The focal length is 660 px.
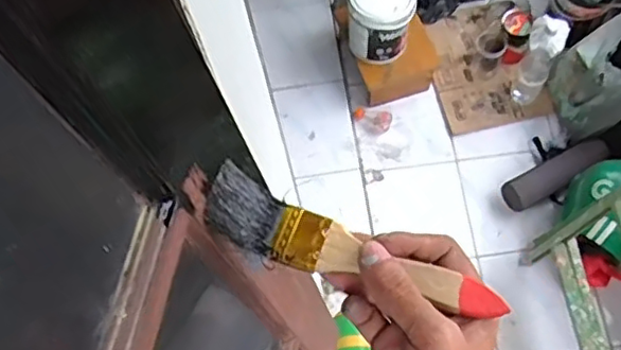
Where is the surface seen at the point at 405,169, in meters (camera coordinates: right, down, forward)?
(0.281, -0.013, 1.928)

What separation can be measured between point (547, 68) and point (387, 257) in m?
1.72

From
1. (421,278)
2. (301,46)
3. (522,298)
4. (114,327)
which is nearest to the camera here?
(114,327)

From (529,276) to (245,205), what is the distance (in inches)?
60.47

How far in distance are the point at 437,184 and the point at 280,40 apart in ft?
2.11

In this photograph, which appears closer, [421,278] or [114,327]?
[114,327]

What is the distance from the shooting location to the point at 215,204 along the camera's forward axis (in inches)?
13.58

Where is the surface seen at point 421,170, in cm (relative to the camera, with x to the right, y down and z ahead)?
(32.7, -1.0, 192.6)

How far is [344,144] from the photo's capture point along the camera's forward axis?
1.92m

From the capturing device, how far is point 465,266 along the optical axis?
1.155ft

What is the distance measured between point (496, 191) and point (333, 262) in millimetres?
1641

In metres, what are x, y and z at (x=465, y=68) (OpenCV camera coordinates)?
(0.478, -0.319, 2.037)

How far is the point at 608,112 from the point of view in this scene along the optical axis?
1.83 metres

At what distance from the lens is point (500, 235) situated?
1.84 meters

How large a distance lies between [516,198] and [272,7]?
0.92 meters

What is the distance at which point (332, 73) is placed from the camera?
6.934 ft

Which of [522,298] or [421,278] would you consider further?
[522,298]

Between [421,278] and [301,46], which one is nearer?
[421,278]

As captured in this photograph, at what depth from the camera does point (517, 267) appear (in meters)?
1.76

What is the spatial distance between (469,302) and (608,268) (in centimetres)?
149.2

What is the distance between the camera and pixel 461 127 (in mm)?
1978

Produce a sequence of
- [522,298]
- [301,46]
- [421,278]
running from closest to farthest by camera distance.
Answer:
[421,278] < [522,298] < [301,46]

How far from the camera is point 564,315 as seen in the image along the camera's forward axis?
1.62 m
